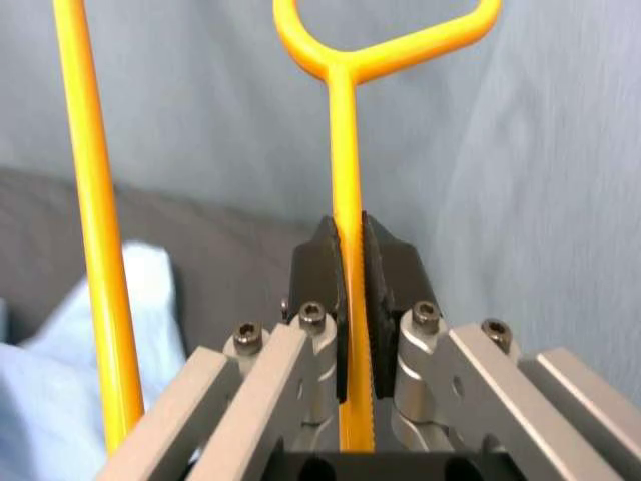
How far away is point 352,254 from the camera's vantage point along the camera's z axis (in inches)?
5.00

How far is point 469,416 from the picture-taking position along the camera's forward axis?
72 millimetres

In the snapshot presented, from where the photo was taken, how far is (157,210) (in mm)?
431

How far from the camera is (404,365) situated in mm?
92

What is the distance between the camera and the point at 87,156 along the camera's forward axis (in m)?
0.12

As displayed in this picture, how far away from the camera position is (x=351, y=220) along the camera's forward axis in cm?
13.0

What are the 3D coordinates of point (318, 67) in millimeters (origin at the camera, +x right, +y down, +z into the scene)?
(1, -57, 140)

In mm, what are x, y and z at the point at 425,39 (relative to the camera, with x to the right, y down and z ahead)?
(48, -68, 145)

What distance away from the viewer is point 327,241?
121 mm

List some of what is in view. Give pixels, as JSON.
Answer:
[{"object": "hanger", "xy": [348, 252]}]

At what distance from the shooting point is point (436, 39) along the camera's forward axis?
14.5cm

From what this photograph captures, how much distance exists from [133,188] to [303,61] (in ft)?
1.26
